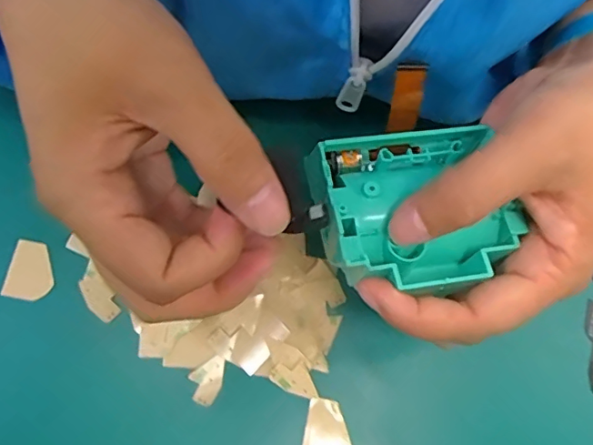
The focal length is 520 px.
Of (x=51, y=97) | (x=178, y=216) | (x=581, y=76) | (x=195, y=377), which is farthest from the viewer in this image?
(x=195, y=377)

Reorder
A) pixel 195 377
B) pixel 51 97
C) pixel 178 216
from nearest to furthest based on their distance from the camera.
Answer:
pixel 51 97
pixel 178 216
pixel 195 377

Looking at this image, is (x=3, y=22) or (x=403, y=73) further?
(x=403, y=73)

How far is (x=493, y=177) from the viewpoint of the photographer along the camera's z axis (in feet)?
0.56

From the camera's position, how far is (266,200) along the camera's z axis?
0.536 ft

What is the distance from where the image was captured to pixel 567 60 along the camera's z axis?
0.703 ft

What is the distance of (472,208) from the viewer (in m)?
0.17

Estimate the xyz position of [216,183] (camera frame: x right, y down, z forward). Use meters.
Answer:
(-0.024, -0.012, 0.160)

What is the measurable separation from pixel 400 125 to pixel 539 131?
0.06 meters

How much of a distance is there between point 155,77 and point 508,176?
0.12 meters

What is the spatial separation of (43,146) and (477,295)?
0.15 m

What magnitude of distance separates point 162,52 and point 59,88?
32mm

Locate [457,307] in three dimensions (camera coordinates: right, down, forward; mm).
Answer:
(58, 31, 187)

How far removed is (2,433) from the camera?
553 mm

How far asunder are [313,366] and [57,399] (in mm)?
462

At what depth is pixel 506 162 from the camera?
173 mm

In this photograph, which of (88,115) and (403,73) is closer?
(88,115)

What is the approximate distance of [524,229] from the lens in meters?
0.20

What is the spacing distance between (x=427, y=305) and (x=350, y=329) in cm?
8.8

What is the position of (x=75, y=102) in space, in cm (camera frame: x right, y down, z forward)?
(-6.6, -3.6, 15.7)

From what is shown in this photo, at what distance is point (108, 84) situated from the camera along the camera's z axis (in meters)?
0.16

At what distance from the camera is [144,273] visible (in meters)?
0.17

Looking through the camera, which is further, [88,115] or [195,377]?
[195,377]
